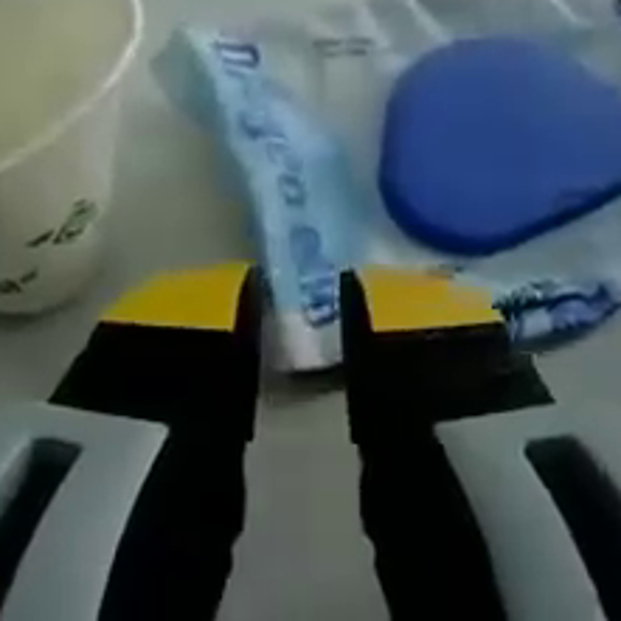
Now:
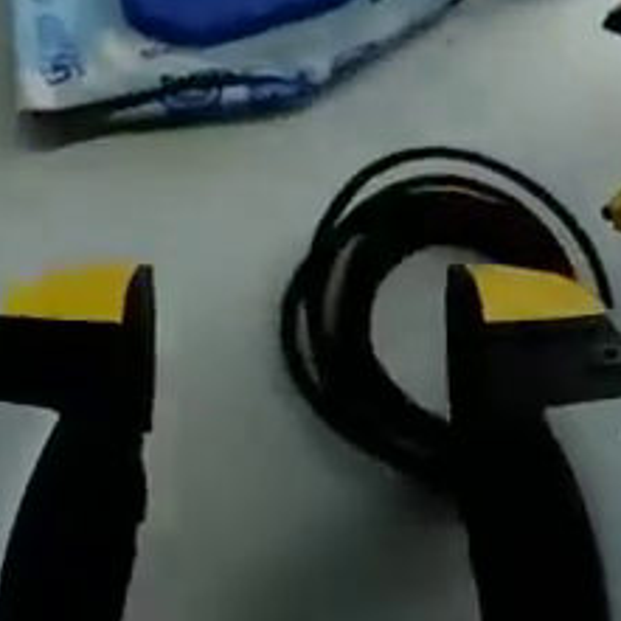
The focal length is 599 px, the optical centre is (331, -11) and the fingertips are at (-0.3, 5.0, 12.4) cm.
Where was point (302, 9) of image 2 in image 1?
[588, 202]
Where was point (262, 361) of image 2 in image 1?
out of view
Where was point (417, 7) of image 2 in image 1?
out of view
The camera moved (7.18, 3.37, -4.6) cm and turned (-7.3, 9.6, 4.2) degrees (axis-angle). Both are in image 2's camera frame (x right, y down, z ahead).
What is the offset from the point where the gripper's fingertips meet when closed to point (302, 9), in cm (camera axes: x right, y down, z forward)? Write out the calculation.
In image 1: (588, 202)
Lens distortion: too large to triangulate
Depth by eye ≈ 24.3 cm
Right of the camera = (x − centre x) × depth / focal length = (302 − 331) × 24.3 / 599 = -1.2 cm
Down from the camera = (y − centre y) × depth / focal length = (9 − (-11)) × 24.3 / 599 = 0.8 cm
From the fingertips = (right, down, depth) − fingertips = (-1.2, 0.8, 24.3) − (-0.3, 5.0, 12.4) = (-0.9, -4.2, 11.9) cm
Is that point where the fingertips would close? no
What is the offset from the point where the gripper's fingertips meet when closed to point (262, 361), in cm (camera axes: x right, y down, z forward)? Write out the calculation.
In image 1: out of view, so can't triangulate
Depth by eye ≈ 15.5 cm
Right of the camera ≈ -2.1 cm
Down from the camera ≈ 11.2 cm
From the fingertips = (right, down, depth) − fingertips = (-2.1, 11.2, 15.5) − (-0.3, 5.0, 12.4) = (-1.8, 6.2, 3.1) cm
Is that point where the fingertips would close? no
